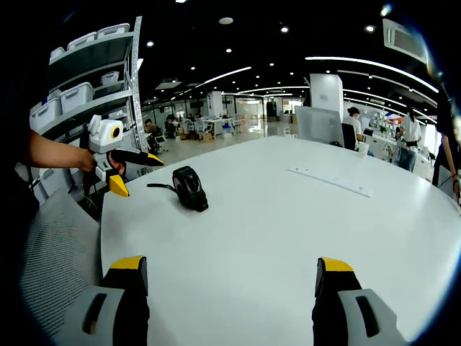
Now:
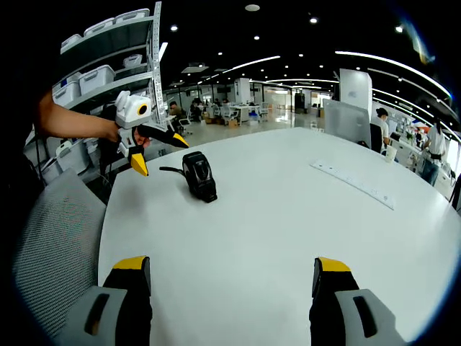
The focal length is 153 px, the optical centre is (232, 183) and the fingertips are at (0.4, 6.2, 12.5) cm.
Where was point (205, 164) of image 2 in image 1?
[195, 177]
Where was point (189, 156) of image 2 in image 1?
[179, 171]
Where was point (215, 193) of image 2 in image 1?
[206, 202]
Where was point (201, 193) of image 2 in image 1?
[193, 204]
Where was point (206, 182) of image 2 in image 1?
[197, 193]
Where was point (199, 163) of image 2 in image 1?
[190, 177]
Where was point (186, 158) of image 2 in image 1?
[177, 173]
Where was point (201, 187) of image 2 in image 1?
[193, 198]
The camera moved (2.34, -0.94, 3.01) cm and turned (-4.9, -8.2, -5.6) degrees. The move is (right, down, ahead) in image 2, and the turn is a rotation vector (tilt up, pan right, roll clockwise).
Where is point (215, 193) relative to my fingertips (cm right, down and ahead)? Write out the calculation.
Match in image 1: (206, 202)
Lens distortion: small
Corrected for the turn = (206, 202) rotated by (4.9, 8.2, 5.6) degrees = (227, 187)
Shift in x = 227 - 215 = 12 px
Pixels from centre = 227 - 232 = -5 px
Depth = (focal length * move right - pixels from centre * move ahead) / shift = (153 * 2.34 - (-5) * 3.01) / 12 = (358.02 - (-15.05)) / 12 = 373.07 / 12 = 31.1 cm
Right of the camera: about -3.6 cm
Down from the camera: about 1.9 cm
From the fingertips = (right, down, depth) - fingertips = (-3.6, 1.9, 31.1) - (0.4, 6.2, 12.5) = (-4.0, -4.3, 18.6) cm
Would the fingertips close on that exact spot? no
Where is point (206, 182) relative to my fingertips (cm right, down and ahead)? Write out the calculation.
Match in image 1: (197, 193)
Lens distortion: small
Corrected for the turn = (197, 193) rotated by (4.9, 8.2, 5.6) degrees = (219, 177)
Shift in x = 219 - 206 = 13 px
Pixels from centre = 219 - 232 = -13 px
Depth = (focal length * move right - pixels from centre * move ahead) / shift = (153 * 2.34 - (-13) * 3.01) / 13 = (358.02 - (-39.13)) / 13 = 397.15 / 13 = 30.5 cm
Right of the camera = (x - centre x) * depth / focal length = (206 - 232) * 30.5 / 153 = -5.2 cm
Down from the camera = (y - centre y) * depth / focal length = (182 - 183) * 30.5 / 153 = -0.2 cm
From the fingertips = (right, down, depth) - fingertips = (-5.2, -0.2, 30.5) - (0.4, 6.2, 12.5) = (-5.6, -6.4, 18.0) cm
Would the fingertips close on that exact spot? no
